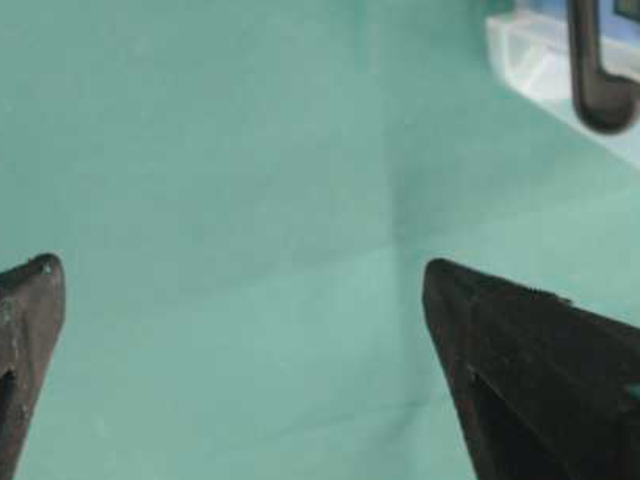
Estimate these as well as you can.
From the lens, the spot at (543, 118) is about 17.0 inches away.
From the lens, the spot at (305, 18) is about 15.2 inches away.
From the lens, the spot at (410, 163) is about 16.7 inches away.
